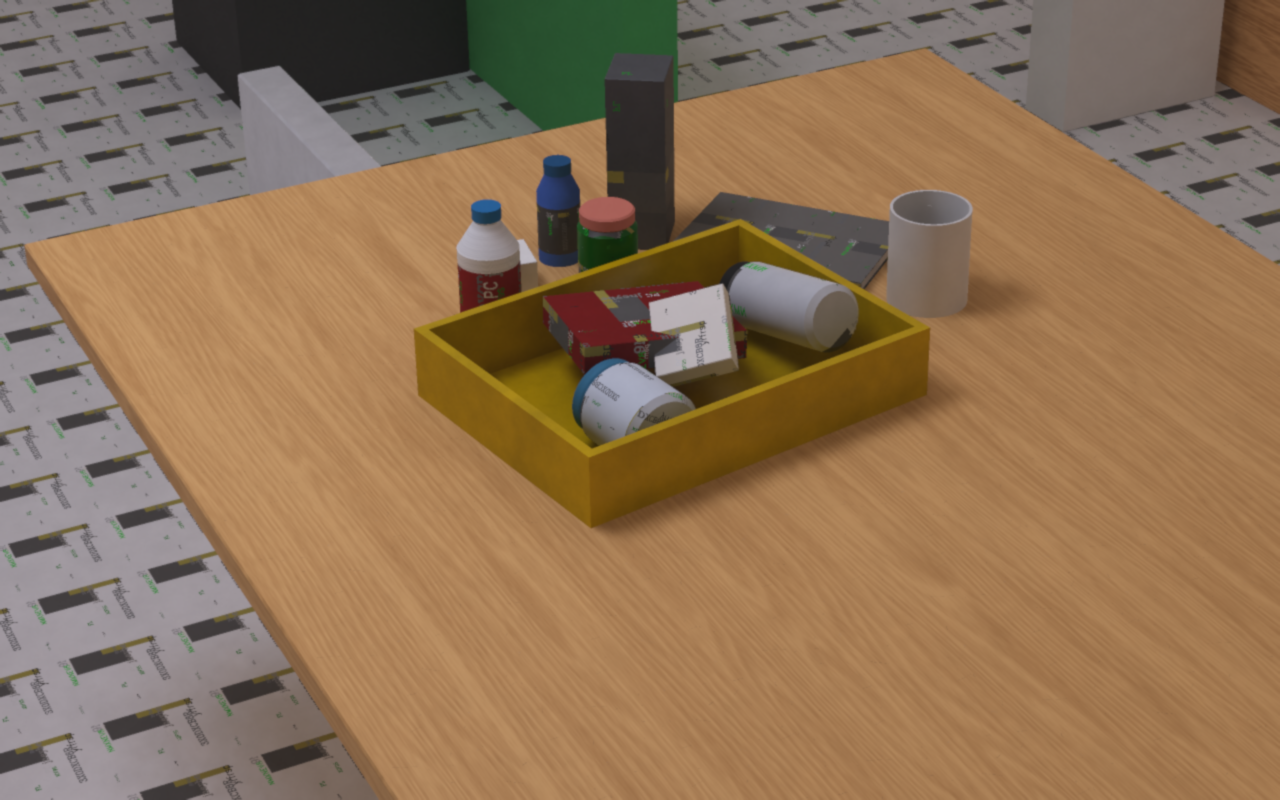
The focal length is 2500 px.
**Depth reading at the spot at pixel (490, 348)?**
2.48 metres

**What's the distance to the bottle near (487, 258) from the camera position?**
2.49 metres

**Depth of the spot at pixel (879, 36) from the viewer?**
5.07 metres

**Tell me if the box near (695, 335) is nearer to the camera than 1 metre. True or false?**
False

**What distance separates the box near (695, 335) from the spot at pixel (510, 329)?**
0.21 metres

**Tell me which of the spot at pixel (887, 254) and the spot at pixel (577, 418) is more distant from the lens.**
The spot at pixel (887, 254)

